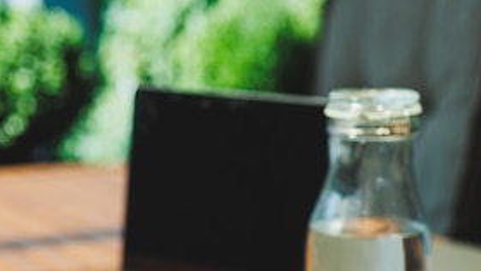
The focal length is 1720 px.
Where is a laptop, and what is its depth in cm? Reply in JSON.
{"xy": [193, 249], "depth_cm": 142.2}
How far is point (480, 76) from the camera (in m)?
1.856
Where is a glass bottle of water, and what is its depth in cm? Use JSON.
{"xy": [366, 264], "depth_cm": 119.2}
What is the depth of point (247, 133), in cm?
137.7
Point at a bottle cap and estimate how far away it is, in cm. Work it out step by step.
Position in the image: (376, 109)
Edge pixels: (326, 106), (421, 113)
Size in pixels = √((421 − 326)² + (113 − 106)²) = 95 px
Physical size ≈ 6.4 cm
Distance from the camera = focal length × physical size / size in pixels = 1720 × 6.4 / 95 = 115.9 cm
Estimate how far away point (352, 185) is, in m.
1.190
